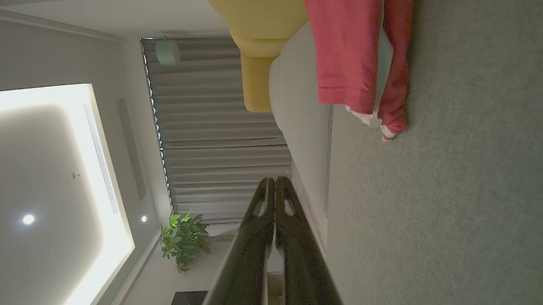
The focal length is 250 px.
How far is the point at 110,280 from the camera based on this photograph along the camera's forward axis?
269.1 centimetres

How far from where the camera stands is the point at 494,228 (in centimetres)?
11.4

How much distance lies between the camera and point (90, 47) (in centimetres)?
267.6

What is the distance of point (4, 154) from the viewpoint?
1.81 meters

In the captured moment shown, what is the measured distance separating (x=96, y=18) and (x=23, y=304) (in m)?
2.35

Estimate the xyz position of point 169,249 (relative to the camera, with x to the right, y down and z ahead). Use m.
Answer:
(-1.324, 1.266, 3.163)

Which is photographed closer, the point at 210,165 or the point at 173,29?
the point at 173,29

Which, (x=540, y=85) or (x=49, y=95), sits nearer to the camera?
(x=540, y=85)

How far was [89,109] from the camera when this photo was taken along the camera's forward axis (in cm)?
266.1

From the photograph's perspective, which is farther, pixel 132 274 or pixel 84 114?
pixel 132 274

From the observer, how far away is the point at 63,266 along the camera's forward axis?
222.7 centimetres

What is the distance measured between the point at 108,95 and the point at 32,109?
100.9cm

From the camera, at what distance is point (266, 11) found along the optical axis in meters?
0.77

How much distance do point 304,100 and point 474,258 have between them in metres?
0.59

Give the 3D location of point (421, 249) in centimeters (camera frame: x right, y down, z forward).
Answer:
(10.3, 6.7, 16.5)

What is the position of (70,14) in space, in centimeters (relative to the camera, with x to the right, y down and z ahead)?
(-155.0, -106.6, 190.8)

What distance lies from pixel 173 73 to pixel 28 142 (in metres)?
1.87

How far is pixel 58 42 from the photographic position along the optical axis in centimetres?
225.4

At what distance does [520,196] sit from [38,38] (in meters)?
2.98

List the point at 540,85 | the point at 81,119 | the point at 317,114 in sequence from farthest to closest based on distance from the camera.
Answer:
the point at 81,119
the point at 317,114
the point at 540,85

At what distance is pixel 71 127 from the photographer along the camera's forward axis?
8.068ft

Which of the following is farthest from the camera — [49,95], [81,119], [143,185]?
[143,185]

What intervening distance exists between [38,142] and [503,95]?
2.90 metres
